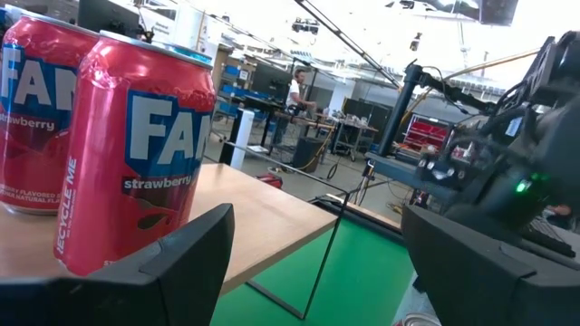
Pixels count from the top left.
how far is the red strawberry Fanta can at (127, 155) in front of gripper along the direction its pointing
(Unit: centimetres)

2.8 centimetres.

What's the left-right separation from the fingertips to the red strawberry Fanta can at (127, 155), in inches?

Left: 3.3 inches.

